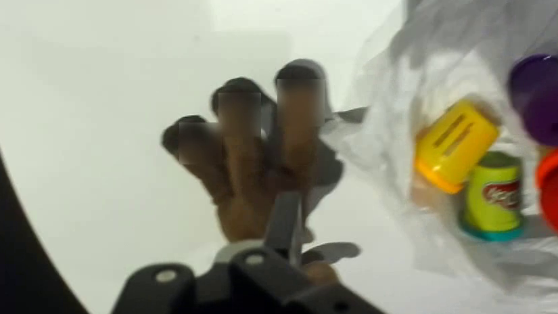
What depth does the camera see point [191, 233] at? Answer in a sentence.
Point [191, 233] sits about 478 millimeters away.
Measure how far the green tub at [493, 197] and point [436, 78] are from each other. Tell me briefly.
About 100 millimeters, straight-line.
What is the depth value of point [407, 71]? Answer in a sentence.
It's 304 millimeters away.
Check whether the distance from the camera to point [557, 38] exceeds 200 millimeters. Yes or no?
yes
What's the camera's distance to the green tub at [493, 197]? Tell me briefly.
Looks like 348 millimeters.
What's the distance to point [74, 99] from the camera position? Tell me briefly.
Approximately 421 millimeters.
